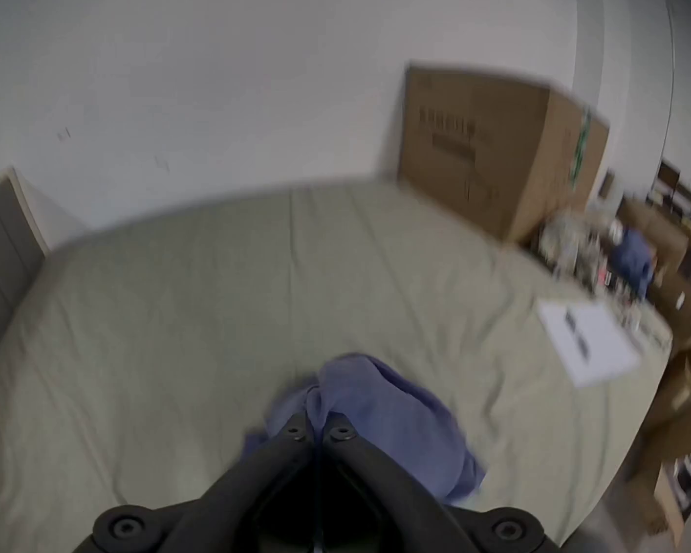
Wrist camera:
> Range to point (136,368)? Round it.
Its depth is about 0.34 m.
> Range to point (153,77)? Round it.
Its depth is about 0.57 m.
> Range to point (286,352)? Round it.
Its depth is about 0.40 m.
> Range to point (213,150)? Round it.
Its depth is about 0.80 m.
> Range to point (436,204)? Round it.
Its depth is about 0.89 m.
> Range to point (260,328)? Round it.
Its depth is about 0.44 m.
